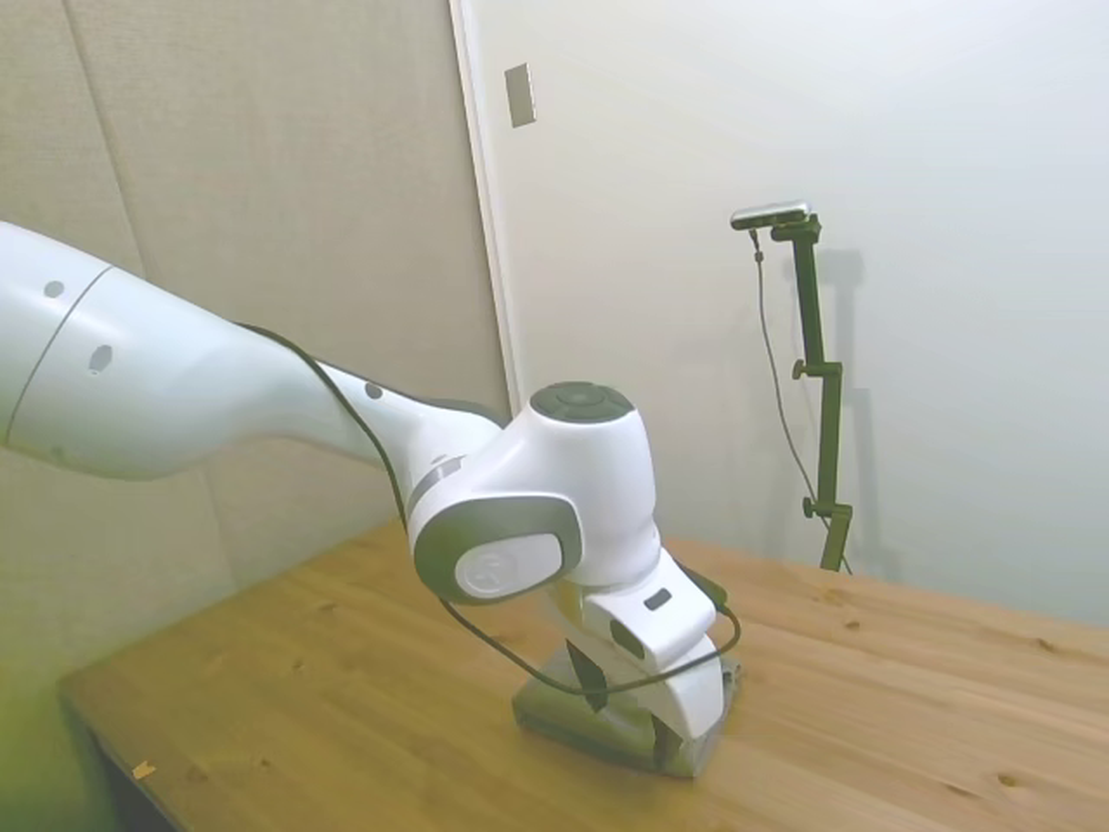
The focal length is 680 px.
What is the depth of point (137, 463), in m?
0.355
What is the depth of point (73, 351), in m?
0.323
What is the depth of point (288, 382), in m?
0.448
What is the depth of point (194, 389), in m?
0.356
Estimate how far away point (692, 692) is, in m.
0.476
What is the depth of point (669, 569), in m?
0.507
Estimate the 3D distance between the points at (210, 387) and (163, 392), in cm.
2.4
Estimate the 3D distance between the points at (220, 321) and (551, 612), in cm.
36.9
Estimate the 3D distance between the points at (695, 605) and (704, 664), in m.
0.041
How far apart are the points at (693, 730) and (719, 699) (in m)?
0.029
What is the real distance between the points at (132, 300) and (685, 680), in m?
0.409
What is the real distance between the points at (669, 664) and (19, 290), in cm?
43.1
